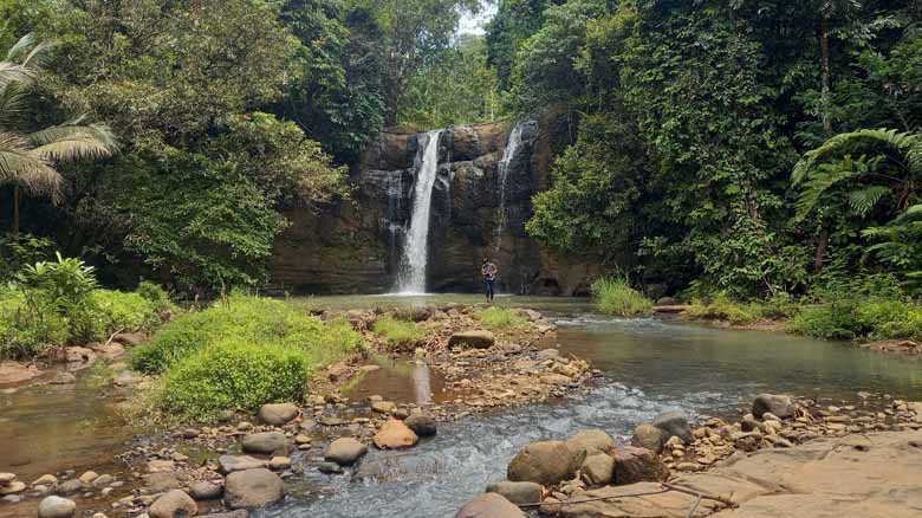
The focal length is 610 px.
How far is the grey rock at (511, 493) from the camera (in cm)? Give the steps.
Edge pixels: (485, 491), (543, 494)
Actual span ≈ 38.7 cm
Span in the image = √((543 - 485)² + (494 - 491)²) = 58 px
Distance from the camera = focal length · actual span / span in the image = 610 · 38.7 / 58 = 407.0 cm
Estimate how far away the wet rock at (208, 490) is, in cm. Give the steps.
Edge pixels: (188, 490), (223, 490)
Actual span ≈ 24.7 cm
Span in the image = 223 - 188 = 35 px
Distance from the camera = focal length · actual span / span in the image = 610 · 24.7 / 35 = 430.5 cm
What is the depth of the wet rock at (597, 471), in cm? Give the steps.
Edge pixels: (580, 469), (614, 469)
Actual span ≈ 24.9 cm
Span in the image = 614 - 580 = 34 px
Distance from the camera = focal length · actual span / span in the image = 610 · 24.9 / 34 = 446.7 cm
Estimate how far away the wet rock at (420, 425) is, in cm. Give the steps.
Edge pixels: (405, 424), (436, 424)
Actual span ≈ 29.3 cm
Span in the image = 436 - 405 = 31 px
Distance from the camera = focal length · actual span / span in the image = 610 · 29.3 / 31 = 576.5 cm
